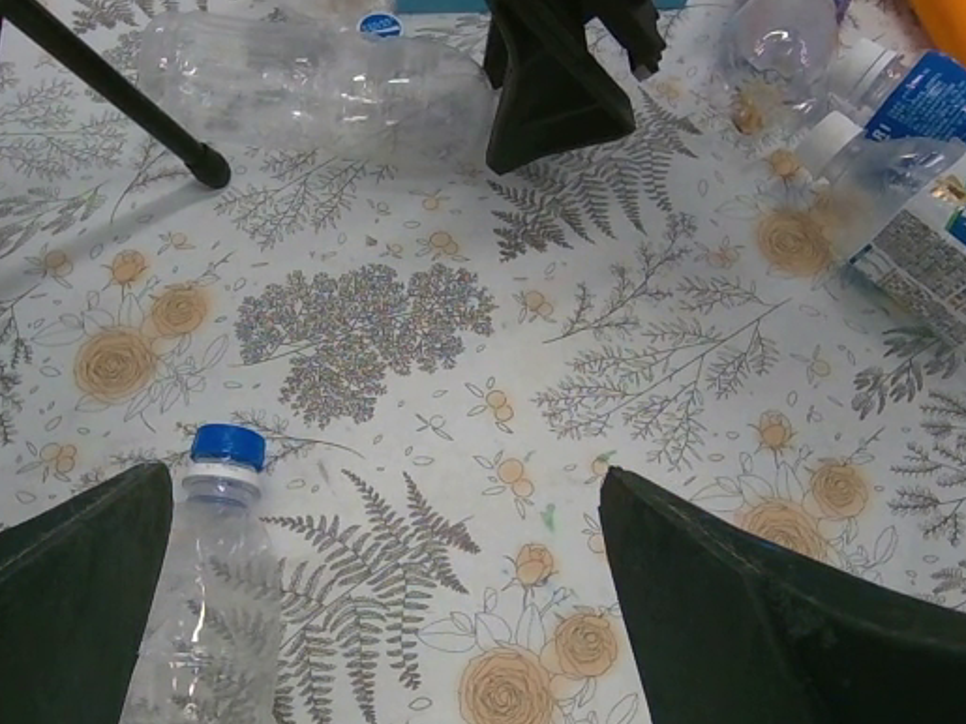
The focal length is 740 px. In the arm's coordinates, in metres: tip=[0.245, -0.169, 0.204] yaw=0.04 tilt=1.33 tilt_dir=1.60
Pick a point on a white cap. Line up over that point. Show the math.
White cap: at (835, 128)
Spot straight below the gripper: (366, 628)
Gap right in the picture ≈ 0.236 m
Gap up in the picture ≈ 0.242 m
Picture right, in the arm's axes = (cos(yaw), sin(yaw)) = (cos(0.04), sin(0.04)) = (0.999, 0.040)
Picture up, in the arm's axes = (-sin(yaw), cos(yaw)) = (-0.040, 0.999)
Move = gap right * picture right + gap up * picture up = 0.236 * (0.999, 0.040) + 0.242 * (-0.040, 0.999) = (0.226, 0.251) m
Goal = tip + move = (0.245, -0.169) + (0.226, 0.251) = (0.471, 0.082) m
Length of the move = sqrt(0.226^2 + 0.251^2) = 0.338 m
Lined up already (within 0.02 m)? 0.338 >= 0.02, so no
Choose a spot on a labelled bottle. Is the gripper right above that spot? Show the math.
Labelled bottle: at (781, 34)
Spot straight below the gripper: (366, 628)
Gap right in the picture ≈ 0.210 m
Gap up in the picture ≈ 0.290 m
Picture right, in the arm's axes = (cos(yaw), sin(yaw)) = (cos(0.04), sin(0.04)) = (0.999, 0.040)
Picture up, in the arm's axes = (-sin(yaw), cos(yaw)) = (-0.040, 0.999)
Move = gap right * picture right + gap up * picture up = 0.210 * (0.999, 0.040) + 0.290 * (-0.040, 0.999) = (0.198, 0.298) m
Goal = tip + move = (0.245, -0.169) + (0.198, 0.298) = (0.443, 0.129) m
Length of the move = sqrt(0.198^2 + 0.298^2) = 0.358 m
Lined up (within 0.02 m)? 0.358 >= 0.02, so no
